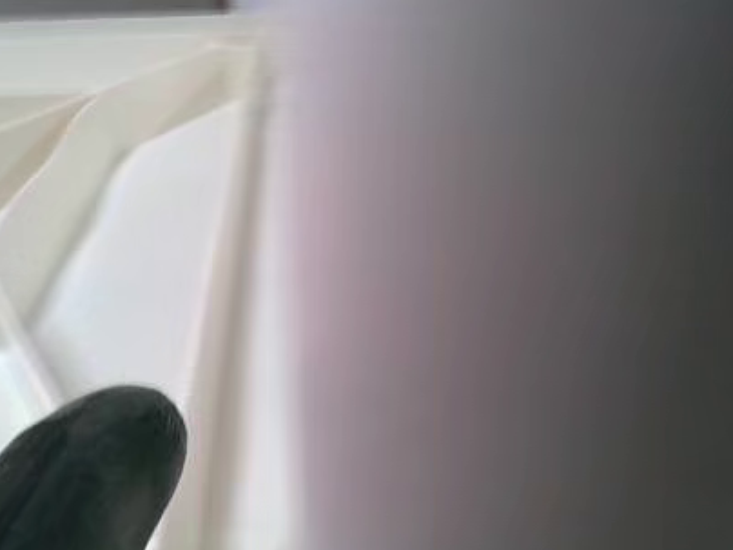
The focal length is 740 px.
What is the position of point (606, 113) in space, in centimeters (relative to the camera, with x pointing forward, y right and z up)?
(4.5, 1.4, 1.0)

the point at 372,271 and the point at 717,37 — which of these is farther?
the point at 372,271

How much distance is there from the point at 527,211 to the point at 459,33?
0.01 m

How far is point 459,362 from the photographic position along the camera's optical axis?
0.182 ft

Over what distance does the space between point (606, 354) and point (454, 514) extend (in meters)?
0.02

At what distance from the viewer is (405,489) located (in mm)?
63

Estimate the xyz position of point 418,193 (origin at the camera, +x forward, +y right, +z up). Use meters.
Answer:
(0.063, 0.004, 0.007)

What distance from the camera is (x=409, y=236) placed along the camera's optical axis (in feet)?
0.17

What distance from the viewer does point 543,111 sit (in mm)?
46

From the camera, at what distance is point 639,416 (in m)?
0.05

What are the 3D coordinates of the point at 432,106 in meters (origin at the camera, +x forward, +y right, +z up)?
(0.063, 0.006, 0.014)

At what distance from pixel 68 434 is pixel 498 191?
0.05 metres

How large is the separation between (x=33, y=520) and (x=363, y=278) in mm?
36

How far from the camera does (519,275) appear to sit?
2.00 inches

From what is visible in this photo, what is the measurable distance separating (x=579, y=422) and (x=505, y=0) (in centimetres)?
2.8

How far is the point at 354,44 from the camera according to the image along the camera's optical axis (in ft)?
0.21

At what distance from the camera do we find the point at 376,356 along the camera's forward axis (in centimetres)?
6.9

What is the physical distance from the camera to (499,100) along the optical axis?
1.77 inches
